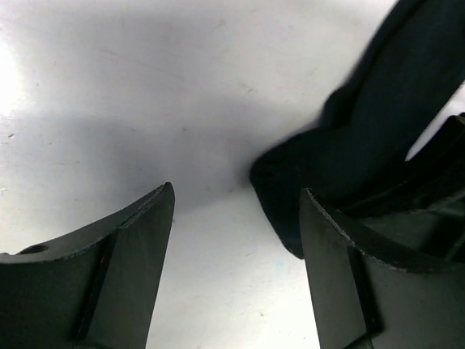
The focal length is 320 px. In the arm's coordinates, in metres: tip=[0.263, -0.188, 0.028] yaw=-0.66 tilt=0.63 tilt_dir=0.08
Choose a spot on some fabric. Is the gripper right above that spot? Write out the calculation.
Fabric: at (424, 49)
Where the gripper would land: (219, 175)
Error right in the image ≈ 0.125 m
Error up in the image ≈ 0.057 m
Image right, in the arm's axes = (cos(yaw), sin(yaw)) = (cos(-0.66), sin(-0.66)) = (0.790, -0.613)
Image up, in the arm's axes = (-sin(yaw), cos(yaw)) = (0.613, 0.790)
Move = error right × image right + error up × image up = 0.125 × (0.790, -0.613) + 0.057 × (0.613, 0.790) = (0.134, -0.032) m
Target = tip + move = (0.263, -0.188) + (0.134, -0.032) = (0.397, -0.220) m
Length of the move = √(0.134² + (-0.032)²) = 0.138 m
Lined up (within 0.02 m)? 0.138 ≥ 0.02, so no
